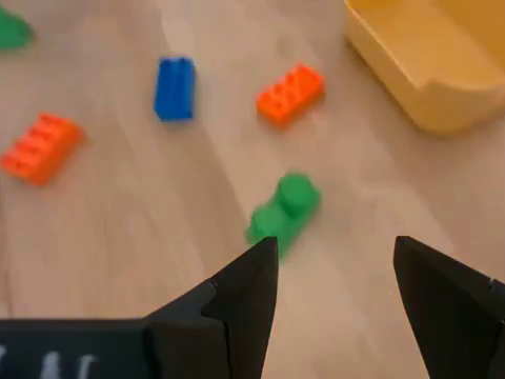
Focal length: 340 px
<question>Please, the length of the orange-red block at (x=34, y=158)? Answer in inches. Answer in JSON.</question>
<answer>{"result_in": 2.4}</answer>
